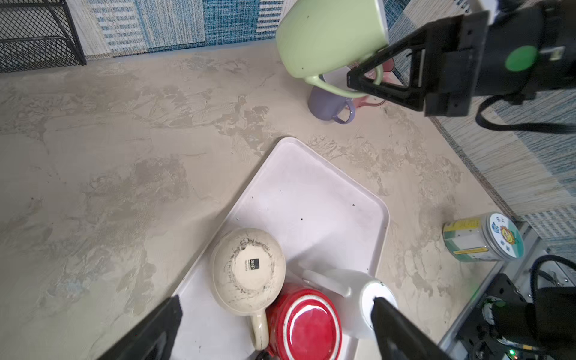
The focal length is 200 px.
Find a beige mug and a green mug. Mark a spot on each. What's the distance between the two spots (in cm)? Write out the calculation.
Beige mug: at (247, 260), depth: about 23.5 cm
Green mug: at (331, 34), depth: about 19.3 cm
Offset in the image plane: about 23.6 cm
Depth offset = 23.5 - 19.3 = 4.2 cm
Straight-line distance = sqrt(offset in the image plane^2 + depth offset^2) = sqrt(23.6^2 + 4.2^2) = 24.0 cm
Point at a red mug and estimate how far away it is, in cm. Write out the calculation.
Pixel: (304, 328)
Opposite edges: (267, 320), (340, 322)
Size in pixels = sqrt((340 - 267)^2 + (322 - 320)^2) = 73 px
True size: about 8.6 cm
Depth = focal length * true size / size in pixels = 200 * 8.6 / 73 = 23.6 cm
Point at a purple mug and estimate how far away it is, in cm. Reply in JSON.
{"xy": [327, 104], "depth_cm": 43.3}
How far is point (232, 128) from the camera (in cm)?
40.7
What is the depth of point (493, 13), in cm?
14.3
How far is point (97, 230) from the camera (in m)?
0.285
